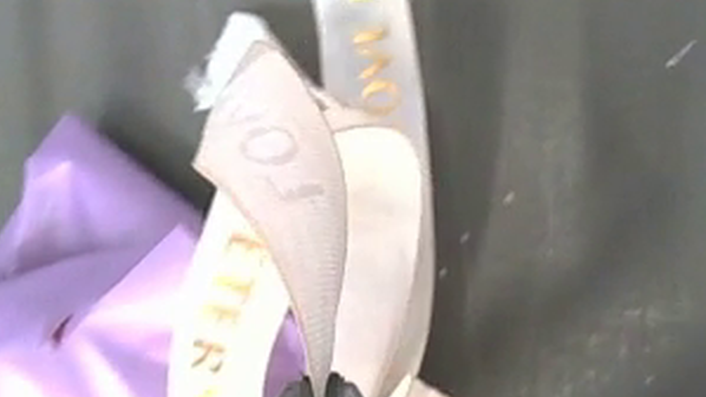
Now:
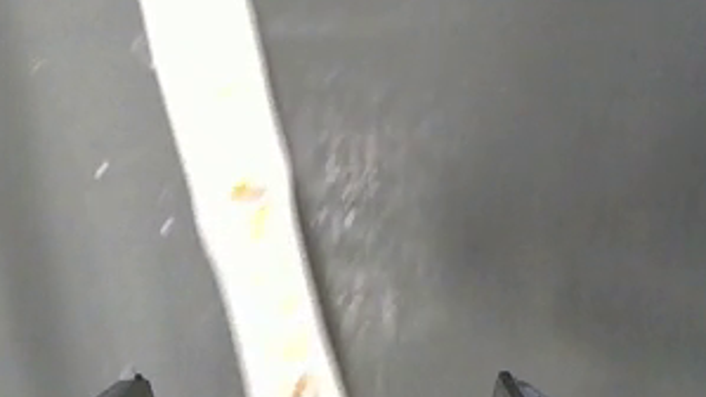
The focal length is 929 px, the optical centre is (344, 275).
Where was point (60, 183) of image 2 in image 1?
out of view
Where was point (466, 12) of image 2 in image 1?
out of view
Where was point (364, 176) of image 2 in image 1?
out of view
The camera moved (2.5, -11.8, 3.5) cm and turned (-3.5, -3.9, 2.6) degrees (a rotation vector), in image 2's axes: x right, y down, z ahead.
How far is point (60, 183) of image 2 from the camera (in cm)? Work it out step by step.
In image 1: out of view, so can't triangulate
Depth by eye ≈ 21.7 cm
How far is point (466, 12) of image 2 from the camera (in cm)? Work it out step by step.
In image 1: out of view, so can't triangulate
Depth by eye ≈ 15.5 cm
